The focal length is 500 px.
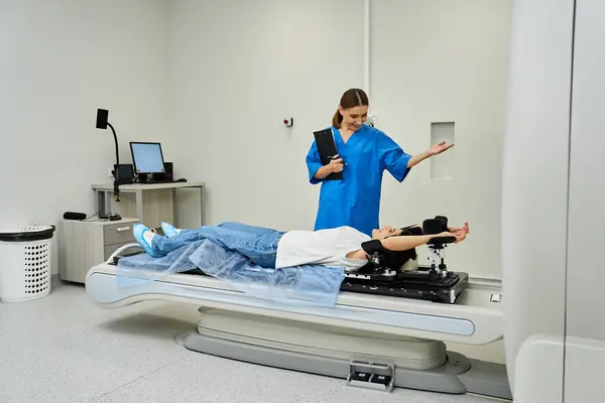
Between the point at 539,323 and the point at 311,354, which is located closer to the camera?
the point at 539,323

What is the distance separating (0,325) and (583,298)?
307 centimetres

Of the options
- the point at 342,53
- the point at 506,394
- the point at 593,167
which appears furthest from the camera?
the point at 342,53

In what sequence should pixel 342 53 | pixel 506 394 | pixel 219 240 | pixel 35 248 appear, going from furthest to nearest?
pixel 342 53 > pixel 35 248 > pixel 219 240 > pixel 506 394

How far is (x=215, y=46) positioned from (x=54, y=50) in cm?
145

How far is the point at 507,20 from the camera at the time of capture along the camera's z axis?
3619 mm

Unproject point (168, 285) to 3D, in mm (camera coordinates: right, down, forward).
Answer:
(-679, 428, 2531)

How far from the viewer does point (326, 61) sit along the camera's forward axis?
4.29 meters

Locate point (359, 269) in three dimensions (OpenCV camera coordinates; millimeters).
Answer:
(263, 314, 2297)

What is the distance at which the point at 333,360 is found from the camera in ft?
7.29

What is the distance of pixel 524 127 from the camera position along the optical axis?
4.11 feet

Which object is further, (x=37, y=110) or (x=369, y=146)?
(x=37, y=110)

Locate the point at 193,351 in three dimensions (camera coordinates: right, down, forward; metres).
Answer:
(-0.56, 0.76, 2.54)

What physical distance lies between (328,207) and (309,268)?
2.57ft

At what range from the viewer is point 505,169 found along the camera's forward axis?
4.58 feet

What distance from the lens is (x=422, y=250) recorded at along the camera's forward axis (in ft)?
13.1

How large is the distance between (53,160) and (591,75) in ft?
12.9

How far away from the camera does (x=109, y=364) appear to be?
237 cm

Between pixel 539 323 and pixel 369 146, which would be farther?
pixel 369 146

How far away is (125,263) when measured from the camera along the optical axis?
2.68m

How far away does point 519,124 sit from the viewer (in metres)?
1.27

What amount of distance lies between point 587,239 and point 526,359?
1.12ft

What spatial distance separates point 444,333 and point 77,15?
3.94 metres
